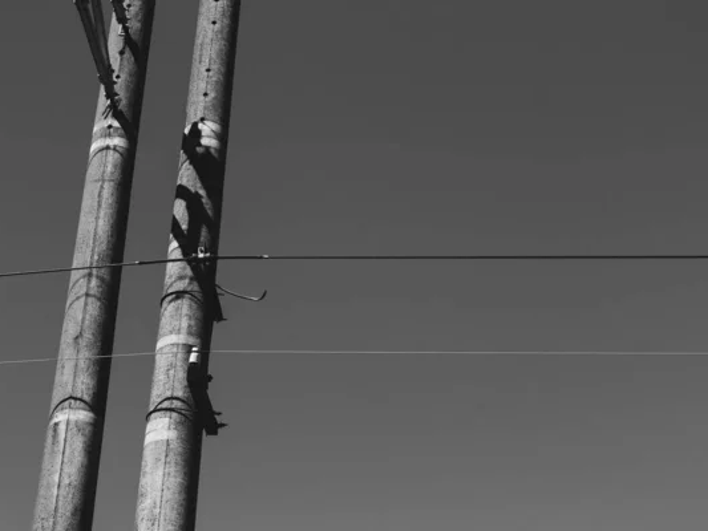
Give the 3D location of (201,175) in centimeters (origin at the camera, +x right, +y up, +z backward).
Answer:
(-91, 53, -787)

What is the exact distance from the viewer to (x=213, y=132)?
794cm

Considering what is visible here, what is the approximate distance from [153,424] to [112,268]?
1.15 m

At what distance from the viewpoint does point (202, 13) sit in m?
8.37

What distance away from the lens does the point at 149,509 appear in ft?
22.3

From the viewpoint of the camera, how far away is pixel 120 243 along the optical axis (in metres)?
7.97

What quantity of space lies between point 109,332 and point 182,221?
77 cm

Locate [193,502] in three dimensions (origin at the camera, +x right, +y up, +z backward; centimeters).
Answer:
(-84, -124, -690)

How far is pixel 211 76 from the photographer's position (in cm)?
811

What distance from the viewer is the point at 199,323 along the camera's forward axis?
735cm

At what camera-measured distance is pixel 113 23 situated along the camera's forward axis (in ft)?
28.4

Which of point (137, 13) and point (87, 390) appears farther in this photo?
point (137, 13)

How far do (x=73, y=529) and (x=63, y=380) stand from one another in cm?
87

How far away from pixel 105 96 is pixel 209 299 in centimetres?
171

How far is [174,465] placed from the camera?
22.7 feet

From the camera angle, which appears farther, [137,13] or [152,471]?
[137,13]

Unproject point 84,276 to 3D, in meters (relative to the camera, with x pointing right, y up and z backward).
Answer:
(-1.58, -0.07, -7.76)

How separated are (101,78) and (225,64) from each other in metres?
0.77

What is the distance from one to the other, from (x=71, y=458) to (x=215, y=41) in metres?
2.75

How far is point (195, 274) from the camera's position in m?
7.46
